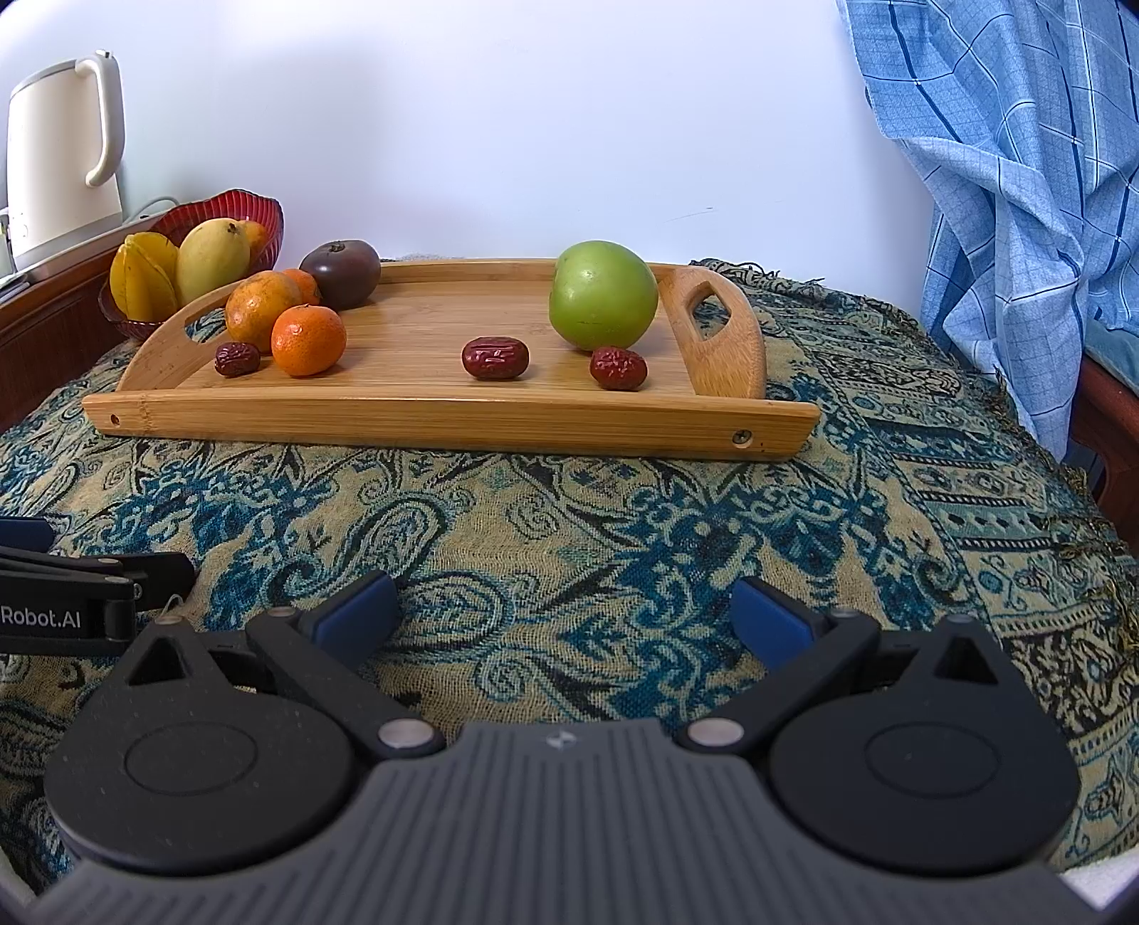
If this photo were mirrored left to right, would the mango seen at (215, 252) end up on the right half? yes
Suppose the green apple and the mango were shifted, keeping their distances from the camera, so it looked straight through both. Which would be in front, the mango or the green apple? the green apple
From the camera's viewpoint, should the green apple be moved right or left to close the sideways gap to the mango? left
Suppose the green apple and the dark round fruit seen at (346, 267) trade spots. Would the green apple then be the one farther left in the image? yes
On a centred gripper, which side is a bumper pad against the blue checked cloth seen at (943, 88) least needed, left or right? left
